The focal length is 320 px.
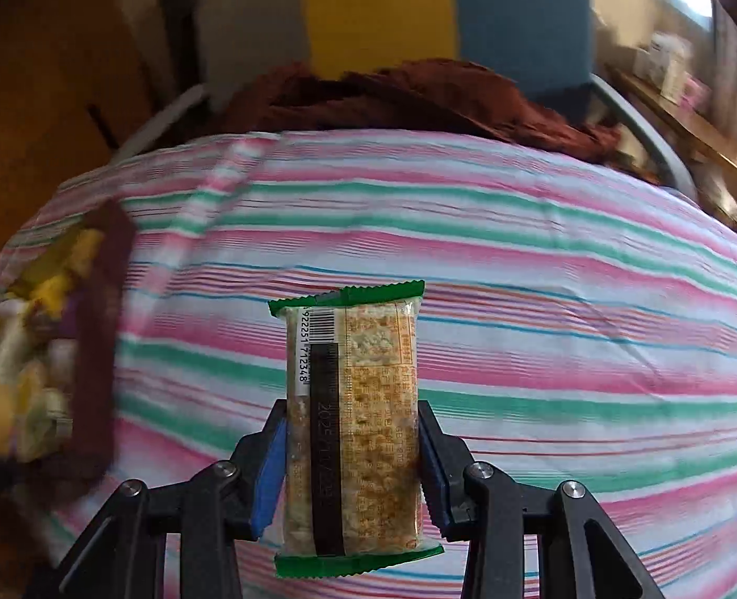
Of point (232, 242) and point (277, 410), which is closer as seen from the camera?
point (277, 410)

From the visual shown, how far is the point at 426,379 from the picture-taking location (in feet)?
0.58

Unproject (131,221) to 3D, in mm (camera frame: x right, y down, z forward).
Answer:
(-258, -92, 277)

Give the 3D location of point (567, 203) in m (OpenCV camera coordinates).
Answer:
(0.184, -0.091, 0.248)

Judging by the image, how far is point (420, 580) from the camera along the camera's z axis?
0.11 m

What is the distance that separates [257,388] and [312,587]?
0.12 m

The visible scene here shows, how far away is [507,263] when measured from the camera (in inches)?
8.51

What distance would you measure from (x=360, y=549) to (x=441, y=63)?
0.56 m

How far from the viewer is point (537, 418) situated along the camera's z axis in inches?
6.13

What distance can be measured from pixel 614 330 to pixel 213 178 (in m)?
0.40

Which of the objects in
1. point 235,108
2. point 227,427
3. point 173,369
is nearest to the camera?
point 227,427

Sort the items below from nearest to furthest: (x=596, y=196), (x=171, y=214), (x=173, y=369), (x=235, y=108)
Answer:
1. (x=173, y=369)
2. (x=596, y=196)
3. (x=171, y=214)
4. (x=235, y=108)

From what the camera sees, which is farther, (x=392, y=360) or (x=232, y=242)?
(x=232, y=242)

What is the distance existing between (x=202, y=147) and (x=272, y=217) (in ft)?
0.81

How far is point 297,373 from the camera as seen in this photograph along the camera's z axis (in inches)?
4.21

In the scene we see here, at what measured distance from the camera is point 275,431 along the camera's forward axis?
0.295ft

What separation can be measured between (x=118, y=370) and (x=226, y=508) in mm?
210

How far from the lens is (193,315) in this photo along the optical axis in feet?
0.69

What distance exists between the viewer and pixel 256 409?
0.562 feet

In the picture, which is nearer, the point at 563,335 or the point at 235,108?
the point at 563,335

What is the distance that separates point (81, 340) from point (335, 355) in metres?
0.20

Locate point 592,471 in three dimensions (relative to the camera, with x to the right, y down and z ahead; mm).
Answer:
(130, 94, 131)

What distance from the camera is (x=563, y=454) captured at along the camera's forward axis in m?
0.14
